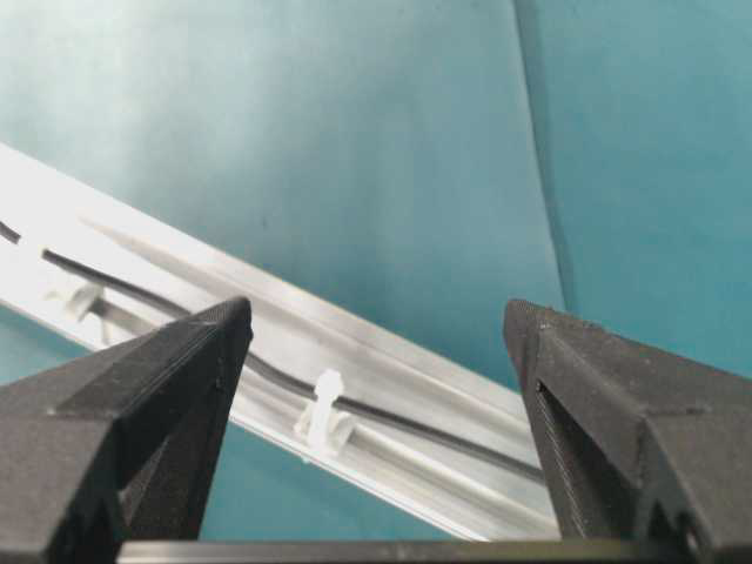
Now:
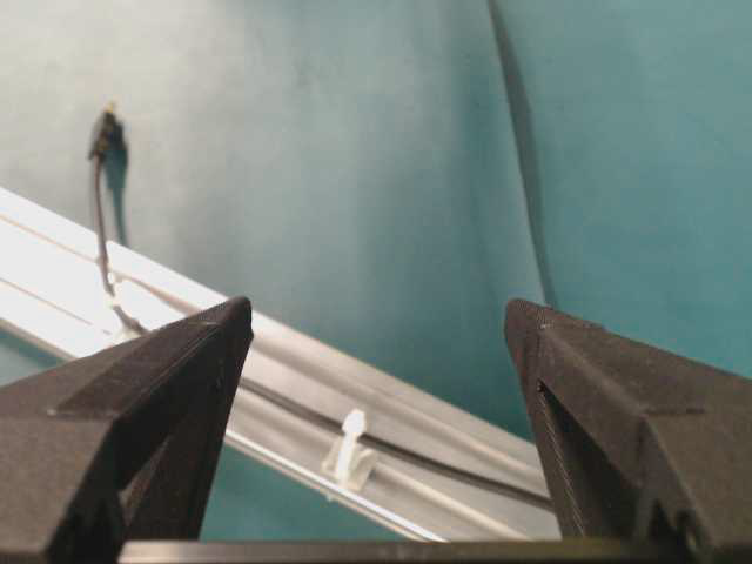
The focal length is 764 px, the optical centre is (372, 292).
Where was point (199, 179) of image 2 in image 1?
[155, 93]
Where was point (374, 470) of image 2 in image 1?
[353, 432]
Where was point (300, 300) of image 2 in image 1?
[271, 235]
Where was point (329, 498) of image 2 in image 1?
[305, 461]
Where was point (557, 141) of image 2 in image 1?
[566, 52]
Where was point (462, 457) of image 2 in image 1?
[452, 417]
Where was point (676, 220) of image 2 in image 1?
[698, 145]
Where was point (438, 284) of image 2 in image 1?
[428, 219]
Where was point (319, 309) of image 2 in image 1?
[292, 246]
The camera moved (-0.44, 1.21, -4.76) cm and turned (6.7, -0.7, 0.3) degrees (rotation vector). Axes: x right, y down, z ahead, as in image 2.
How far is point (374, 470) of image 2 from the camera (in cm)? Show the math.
Match in image 1: (353, 432)
Lens distortion: small
With the camera's turn undone = (353, 432) rotated by (-6.7, 0.7, -0.3) degrees = (363, 527)
Shift in y = 527 − 470 = 57 px
Pixels from centre = 527 − 292 = 235 px
Depth = (focal length × move down − pixels from centre × move ahead) / shift = (764 × 1.21 − 235 × (-4.76)) / 57 = (924.44 − (-1118.6)) / 57 = 2043.04 / 57 = 35.8 cm
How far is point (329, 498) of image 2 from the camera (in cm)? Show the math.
Match in image 1: (305, 461)
Lens distortion: small
With the camera's turn undone = (305, 461) rotated by (-6.7, 0.7, -0.3) degrees = (313, 558)
Shift in y = 558 − 498 = 60 px
Pixels from centre = 558 − 292 = 266 px
Depth = (focal length × move down − pixels from centre × move ahead) / shift = (764 × 1.21 − 266 × (-4.76)) / 60 = (924.44 − (-1266.16)) / 60 = 2190.6 / 60 = 36.5 cm
